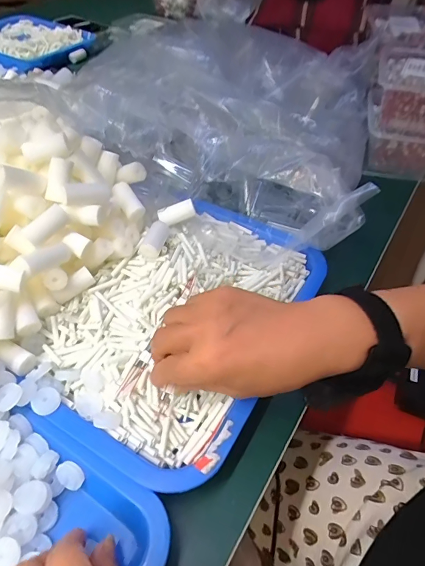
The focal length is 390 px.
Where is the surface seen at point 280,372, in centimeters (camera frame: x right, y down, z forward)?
(4.6, 6.1, 26.5)

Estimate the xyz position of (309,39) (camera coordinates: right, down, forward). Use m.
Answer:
(0.217, -0.548, 0.878)

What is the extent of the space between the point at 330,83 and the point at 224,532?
1.948ft

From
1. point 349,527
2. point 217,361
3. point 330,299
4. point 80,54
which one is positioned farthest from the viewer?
point 80,54

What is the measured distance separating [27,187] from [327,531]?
47.7cm

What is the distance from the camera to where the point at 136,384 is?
32.8 centimetres

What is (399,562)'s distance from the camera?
348 mm

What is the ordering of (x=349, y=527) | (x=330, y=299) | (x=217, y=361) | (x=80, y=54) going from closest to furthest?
(x=217, y=361) < (x=330, y=299) < (x=349, y=527) < (x=80, y=54)

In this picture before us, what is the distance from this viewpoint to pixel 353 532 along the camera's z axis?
0.41 m

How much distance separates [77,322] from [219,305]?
0.15 metres

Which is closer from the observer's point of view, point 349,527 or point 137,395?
point 137,395

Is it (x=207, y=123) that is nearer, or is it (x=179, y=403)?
(x=179, y=403)

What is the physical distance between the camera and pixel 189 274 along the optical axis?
38.8 cm

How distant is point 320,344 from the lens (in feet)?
0.88

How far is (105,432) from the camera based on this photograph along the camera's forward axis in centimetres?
29.4

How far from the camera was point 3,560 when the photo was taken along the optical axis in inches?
9.59

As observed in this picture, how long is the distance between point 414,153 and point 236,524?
1.812 ft

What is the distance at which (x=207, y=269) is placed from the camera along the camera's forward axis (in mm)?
401

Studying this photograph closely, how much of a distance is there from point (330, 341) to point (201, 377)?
93 mm

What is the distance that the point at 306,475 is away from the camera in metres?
0.48

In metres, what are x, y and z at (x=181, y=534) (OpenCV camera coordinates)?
(-0.023, 0.181, 0.281)

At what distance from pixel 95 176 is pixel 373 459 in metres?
0.45
